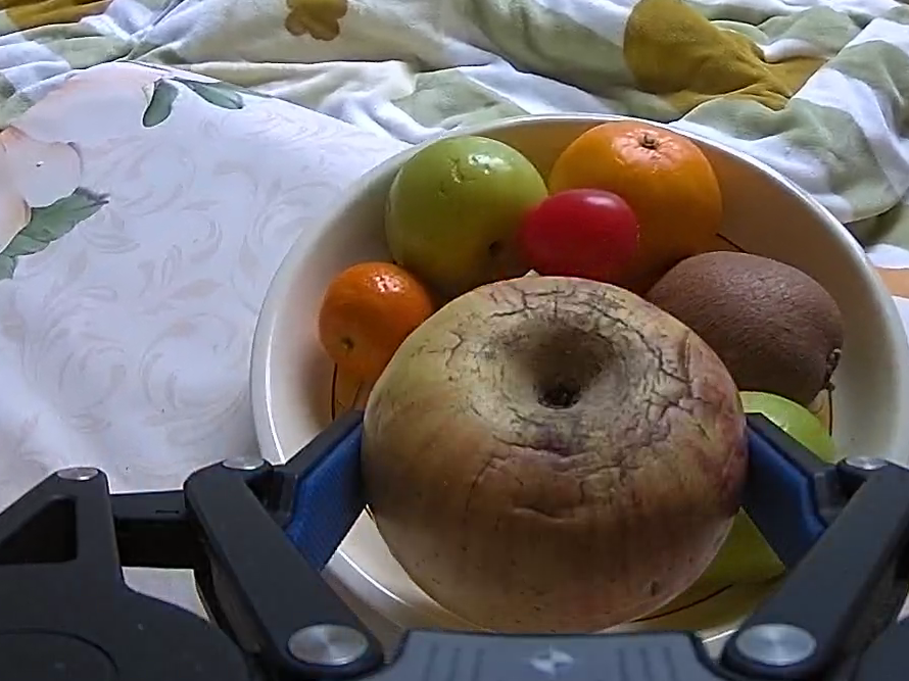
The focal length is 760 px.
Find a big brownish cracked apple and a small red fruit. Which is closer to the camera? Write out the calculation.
Big brownish cracked apple: pixel (555, 454), depth: about 10.4 cm
Small red fruit: pixel (577, 235), depth: about 21.2 cm
Comparison: 10.4 < 21.2
Closer to the camera: big brownish cracked apple
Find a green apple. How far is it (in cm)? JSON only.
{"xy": [463, 214], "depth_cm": 22.6}
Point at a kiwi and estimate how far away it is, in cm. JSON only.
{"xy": [749, 317], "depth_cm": 20.9}
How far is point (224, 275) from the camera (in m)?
0.266
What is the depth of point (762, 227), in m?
0.259
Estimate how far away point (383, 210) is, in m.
0.253
